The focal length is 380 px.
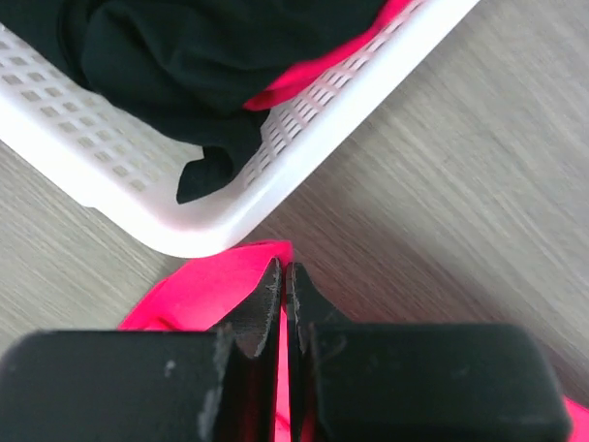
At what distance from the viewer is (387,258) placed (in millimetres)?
291

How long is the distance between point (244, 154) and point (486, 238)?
203mm

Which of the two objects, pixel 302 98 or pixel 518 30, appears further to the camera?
pixel 518 30

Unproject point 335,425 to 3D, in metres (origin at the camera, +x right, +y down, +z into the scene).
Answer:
(0.003, 0.016, 0.030)

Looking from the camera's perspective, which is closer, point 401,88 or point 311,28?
point 311,28

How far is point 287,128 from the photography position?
0.18 meters

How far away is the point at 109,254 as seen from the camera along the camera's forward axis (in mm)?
294

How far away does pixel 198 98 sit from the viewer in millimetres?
187

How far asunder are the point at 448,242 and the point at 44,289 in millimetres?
321

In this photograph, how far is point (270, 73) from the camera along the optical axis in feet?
0.59

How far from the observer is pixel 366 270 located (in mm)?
294

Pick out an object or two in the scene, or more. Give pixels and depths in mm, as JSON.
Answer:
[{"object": "white slotted basket", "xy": [304, 136], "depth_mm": 163}, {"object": "black t-shirt", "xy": [159, 48], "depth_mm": 176}]

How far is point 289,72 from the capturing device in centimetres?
18.0

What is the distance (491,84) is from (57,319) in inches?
14.81

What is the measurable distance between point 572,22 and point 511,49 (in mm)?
40

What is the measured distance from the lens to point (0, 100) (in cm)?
16.4

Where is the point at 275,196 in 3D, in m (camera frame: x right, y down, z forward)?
(-0.008, -0.011, 0.168)

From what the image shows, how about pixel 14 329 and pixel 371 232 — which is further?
pixel 14 329
